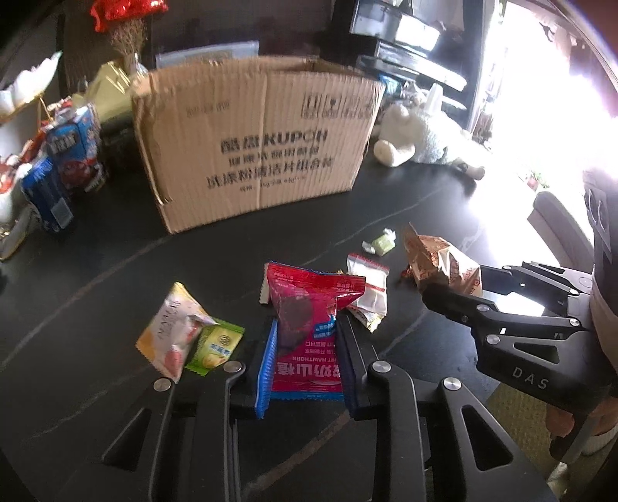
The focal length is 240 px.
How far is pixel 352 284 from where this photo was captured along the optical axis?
0.407 feet

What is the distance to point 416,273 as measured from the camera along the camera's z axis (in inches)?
5.75

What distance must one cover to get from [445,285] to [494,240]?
0.945ft

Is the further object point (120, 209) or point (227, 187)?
point (120, 209)

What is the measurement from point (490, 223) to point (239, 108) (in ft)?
1.42

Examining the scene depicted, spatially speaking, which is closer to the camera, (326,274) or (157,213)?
(326,274)

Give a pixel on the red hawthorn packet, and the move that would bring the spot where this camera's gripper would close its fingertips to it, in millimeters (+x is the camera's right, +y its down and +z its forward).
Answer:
[309,328], offset (2, -4, -22)

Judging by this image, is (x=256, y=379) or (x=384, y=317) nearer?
(x=256, y=379)

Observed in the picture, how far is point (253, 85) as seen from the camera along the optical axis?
5.45 inches

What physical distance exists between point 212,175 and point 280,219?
9.0 centimetres

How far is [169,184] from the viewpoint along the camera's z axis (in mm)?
172

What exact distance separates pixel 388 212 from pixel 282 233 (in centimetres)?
14.3

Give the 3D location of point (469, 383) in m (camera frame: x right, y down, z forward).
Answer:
(0.157, 0.116, 0.165)

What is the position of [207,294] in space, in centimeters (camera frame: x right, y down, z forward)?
(-8.4, 2.8, 18.9)

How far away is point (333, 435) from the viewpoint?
13.6 centimetres

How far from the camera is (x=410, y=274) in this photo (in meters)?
0.23

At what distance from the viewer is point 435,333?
0.20 metres

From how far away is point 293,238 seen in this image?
23.9 cm

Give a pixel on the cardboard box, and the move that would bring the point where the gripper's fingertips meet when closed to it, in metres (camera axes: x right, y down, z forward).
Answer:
[254, 135], offset (-0.043, -0.142, 0.046)
